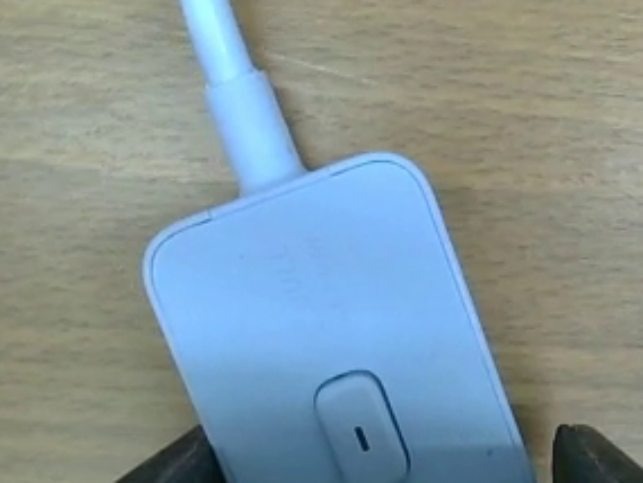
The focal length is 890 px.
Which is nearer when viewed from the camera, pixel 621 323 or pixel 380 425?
pixel 380 425

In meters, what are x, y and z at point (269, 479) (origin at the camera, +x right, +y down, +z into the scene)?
(-0.007, 0.035, 0.127)

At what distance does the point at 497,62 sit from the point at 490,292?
3.9 cm

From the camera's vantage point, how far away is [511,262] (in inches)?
6.06

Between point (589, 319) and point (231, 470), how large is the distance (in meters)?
0.069

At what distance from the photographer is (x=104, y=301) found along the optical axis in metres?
0.158

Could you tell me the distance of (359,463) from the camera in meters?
0.125

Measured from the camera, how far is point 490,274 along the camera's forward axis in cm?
15.4

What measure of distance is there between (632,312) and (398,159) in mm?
59

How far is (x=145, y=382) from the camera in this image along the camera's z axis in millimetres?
158

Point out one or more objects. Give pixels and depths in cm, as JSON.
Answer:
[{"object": "pale blue power strip", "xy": [359, 355], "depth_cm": 12.5}]

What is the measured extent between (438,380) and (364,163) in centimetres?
3.2

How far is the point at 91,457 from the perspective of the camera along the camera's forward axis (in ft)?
0.523

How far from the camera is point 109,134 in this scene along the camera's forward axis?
157mm

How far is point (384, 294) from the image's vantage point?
12.4cm

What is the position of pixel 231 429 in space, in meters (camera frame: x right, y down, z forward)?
(-0.013, 0.027, 0.127)

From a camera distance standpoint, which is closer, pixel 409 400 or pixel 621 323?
pixel 409 400
